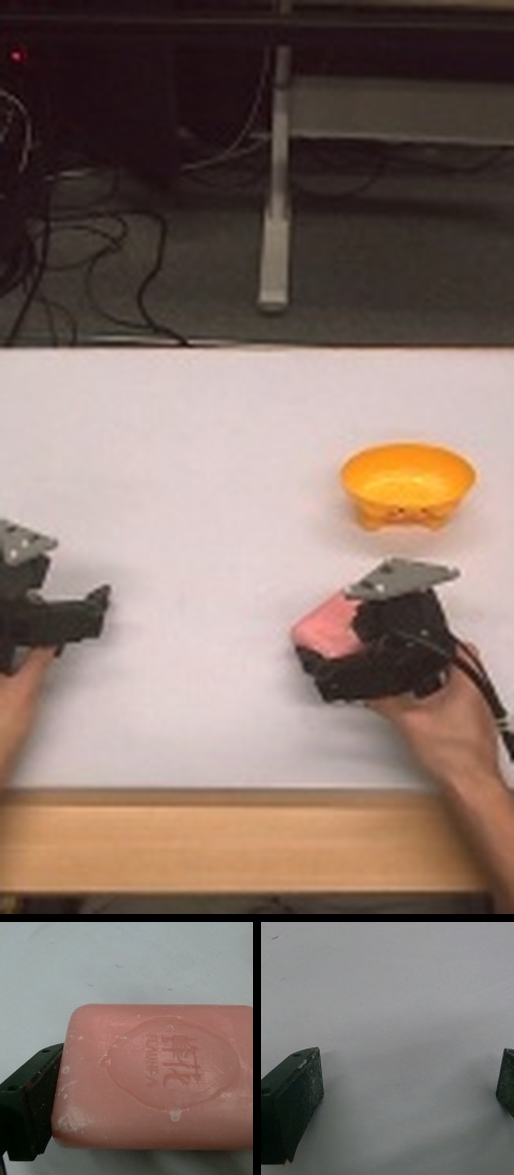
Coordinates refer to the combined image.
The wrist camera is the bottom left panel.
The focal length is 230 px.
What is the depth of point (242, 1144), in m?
0.066
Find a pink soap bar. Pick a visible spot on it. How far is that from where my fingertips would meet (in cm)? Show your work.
Where the fingertips would meet: at (162, 1061), depth ≈ 11.2 cm
Pink soap bar: at (171, 1075), depth ≈ 7.0 cm
Ahead = object depth - fingertip depth = 7.0 - 11.2 = -4.2 cm
Right of the fingertips ≈ -0.1 cm
Down from the fingertips ≈ 0.2 cm
Distance = √(ahead² + right² + down²) = √((-4.2)² + (-0.1)² + 0.2²) = 4.2 cm
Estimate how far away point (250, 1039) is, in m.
0.078
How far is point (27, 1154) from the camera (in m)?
0.066
